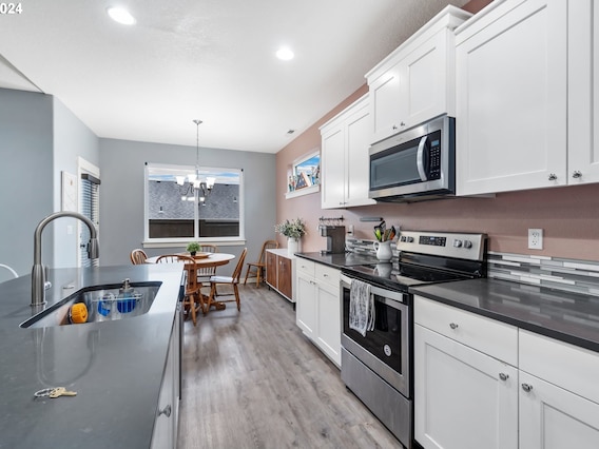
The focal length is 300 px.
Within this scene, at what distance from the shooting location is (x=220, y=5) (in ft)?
6.76

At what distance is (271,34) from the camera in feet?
7.72

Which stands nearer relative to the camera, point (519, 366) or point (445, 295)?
point (519, 366)

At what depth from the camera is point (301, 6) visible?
204cm

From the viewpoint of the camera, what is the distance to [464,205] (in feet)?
6.62

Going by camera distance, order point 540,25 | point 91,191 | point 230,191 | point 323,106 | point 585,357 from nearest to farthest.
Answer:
point 585,357
point 540,25
point 323,106
point 91,191
point 230,191

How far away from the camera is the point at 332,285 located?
2.51m

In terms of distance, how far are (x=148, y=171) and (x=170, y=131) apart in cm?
114

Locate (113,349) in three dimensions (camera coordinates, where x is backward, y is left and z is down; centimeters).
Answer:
(-84, 50, 34)

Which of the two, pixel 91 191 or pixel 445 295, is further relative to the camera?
pixel 91 191

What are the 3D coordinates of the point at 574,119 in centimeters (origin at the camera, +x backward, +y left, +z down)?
(-119, -113, -43)

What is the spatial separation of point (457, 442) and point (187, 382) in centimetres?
193

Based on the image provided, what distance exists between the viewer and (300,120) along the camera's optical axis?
14.3 ft

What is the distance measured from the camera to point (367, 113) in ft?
8.61

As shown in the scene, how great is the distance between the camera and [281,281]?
4.68 metres

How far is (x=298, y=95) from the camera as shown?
3480 millimetres

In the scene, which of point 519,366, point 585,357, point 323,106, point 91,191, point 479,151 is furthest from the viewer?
point 91,191

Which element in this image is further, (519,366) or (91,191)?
(91,191)

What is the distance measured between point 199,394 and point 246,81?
2.88 meters

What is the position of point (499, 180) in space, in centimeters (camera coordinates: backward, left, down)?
(-151, -103, -22)

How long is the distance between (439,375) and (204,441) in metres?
1.37

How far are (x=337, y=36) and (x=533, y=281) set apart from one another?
2167mm

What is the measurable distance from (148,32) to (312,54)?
1302 mm
